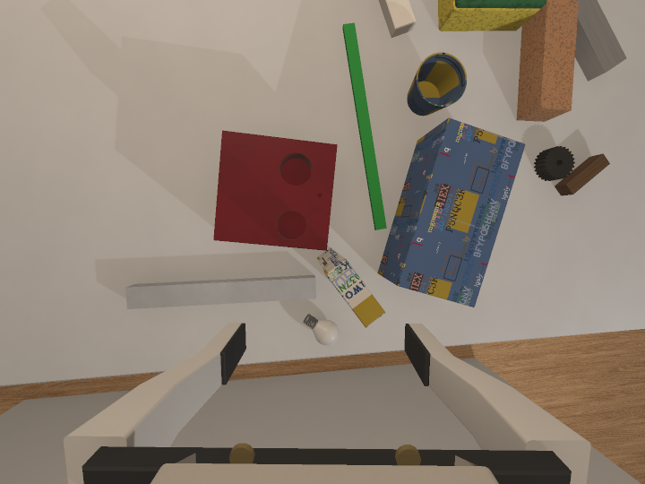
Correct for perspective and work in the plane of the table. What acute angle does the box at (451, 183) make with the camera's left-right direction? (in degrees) 74
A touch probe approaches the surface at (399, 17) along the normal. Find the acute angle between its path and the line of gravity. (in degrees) 0
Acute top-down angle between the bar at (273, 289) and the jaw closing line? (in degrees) 2
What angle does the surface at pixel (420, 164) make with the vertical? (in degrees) 0
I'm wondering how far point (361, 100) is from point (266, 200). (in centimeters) 15
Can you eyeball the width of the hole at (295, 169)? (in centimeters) 3
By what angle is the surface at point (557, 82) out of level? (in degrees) 0
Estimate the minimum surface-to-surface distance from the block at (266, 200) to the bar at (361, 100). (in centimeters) 3
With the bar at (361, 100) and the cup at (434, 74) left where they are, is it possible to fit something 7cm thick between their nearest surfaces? No
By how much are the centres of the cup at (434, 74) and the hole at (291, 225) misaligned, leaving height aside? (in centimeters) 20
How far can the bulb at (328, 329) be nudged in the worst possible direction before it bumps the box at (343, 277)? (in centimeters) 3
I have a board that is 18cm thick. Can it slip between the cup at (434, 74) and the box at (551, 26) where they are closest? No
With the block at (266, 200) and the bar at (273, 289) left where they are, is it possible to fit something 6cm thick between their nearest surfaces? No
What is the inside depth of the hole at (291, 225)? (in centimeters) 1
